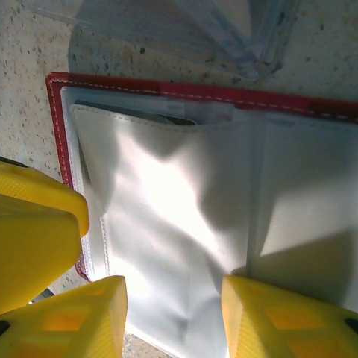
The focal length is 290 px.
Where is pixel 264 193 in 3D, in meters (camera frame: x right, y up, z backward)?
(0.021, -0.004, -0.074)

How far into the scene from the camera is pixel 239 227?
8.1 centimetres

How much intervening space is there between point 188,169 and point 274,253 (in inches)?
1.28

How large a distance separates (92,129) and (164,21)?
0.138 feet

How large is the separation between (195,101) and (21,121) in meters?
0.120

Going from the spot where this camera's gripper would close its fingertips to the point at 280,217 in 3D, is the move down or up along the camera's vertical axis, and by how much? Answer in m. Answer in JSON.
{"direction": "up", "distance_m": 0.026}

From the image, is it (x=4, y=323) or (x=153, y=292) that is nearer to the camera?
(x=4, y=323)

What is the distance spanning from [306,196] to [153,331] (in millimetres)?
90

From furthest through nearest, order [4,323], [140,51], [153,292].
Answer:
[153,292] → [140,51] → [4,323]

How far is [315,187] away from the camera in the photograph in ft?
0.222

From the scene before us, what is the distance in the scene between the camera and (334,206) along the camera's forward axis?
0.067 meters

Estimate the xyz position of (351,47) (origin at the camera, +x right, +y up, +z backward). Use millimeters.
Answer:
(34, 26, -58)

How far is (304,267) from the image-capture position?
7.6 cm

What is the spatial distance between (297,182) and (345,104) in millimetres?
19

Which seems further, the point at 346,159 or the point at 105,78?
the point at 105,78

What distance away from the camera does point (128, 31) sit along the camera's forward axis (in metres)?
0.091

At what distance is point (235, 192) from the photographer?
3.08 inches

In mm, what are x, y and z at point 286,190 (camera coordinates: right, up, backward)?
(26, -3, -71)

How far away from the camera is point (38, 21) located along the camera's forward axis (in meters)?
0.119

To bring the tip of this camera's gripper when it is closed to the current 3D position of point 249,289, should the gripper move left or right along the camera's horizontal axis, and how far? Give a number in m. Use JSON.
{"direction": "right", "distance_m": 0.020}

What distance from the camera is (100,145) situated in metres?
0.102

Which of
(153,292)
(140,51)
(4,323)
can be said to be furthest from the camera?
(153,292)

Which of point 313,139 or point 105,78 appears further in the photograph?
point 105,78

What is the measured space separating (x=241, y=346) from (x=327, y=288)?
0.085 feet

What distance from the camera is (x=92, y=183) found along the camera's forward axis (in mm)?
114

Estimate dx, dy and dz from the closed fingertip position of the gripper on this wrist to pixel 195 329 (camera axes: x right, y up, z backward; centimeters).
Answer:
(0.7, -1.9, -1.2)

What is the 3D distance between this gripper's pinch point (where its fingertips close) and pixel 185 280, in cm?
0.9
